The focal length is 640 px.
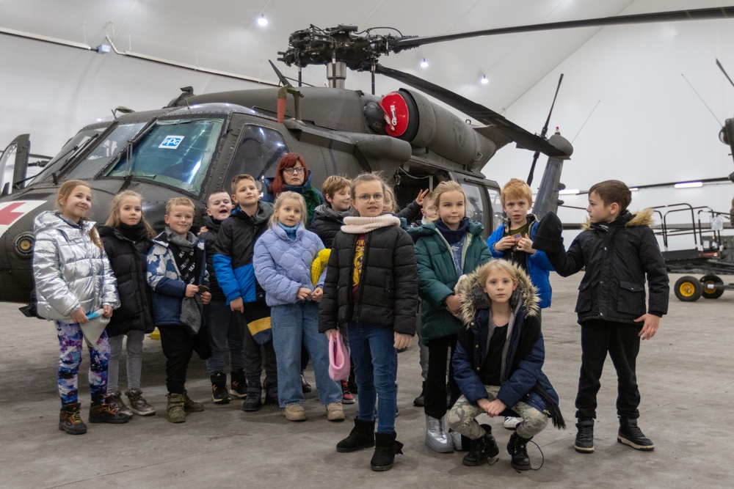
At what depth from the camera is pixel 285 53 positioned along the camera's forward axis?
7.25m

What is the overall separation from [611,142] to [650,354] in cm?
1586

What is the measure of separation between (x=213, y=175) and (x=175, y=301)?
51.2 inches

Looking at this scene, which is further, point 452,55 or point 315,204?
point 452,55

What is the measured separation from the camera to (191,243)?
4.08 meters

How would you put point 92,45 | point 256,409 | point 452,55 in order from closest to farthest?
point 256,409
point 92,45
point 452,55

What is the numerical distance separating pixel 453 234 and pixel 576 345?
3.47 m

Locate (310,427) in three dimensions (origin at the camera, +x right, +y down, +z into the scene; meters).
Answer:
(-0.32, 1.04, 3.63)

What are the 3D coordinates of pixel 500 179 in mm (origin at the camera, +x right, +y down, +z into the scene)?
(4911, -2408, 23500)

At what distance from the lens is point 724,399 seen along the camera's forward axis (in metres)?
4.15

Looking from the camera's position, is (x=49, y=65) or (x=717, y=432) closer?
(x=717, y=432)

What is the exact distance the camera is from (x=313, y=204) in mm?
4719

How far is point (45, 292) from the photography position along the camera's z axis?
3.42 meters

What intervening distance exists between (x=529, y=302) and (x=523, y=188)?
0.85 metres

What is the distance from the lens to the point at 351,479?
2.77m

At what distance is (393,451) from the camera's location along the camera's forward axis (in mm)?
2984

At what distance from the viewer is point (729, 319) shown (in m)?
8.20

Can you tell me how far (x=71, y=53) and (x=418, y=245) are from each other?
505 inches

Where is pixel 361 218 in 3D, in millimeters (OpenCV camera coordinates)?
(-28, -135, 3256)

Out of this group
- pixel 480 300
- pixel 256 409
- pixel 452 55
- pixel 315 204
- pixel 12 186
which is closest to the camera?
pixel 480 300

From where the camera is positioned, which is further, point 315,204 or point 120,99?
point 120,99

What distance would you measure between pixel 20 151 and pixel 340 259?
417 centimetres

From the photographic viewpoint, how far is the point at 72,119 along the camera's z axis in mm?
14102
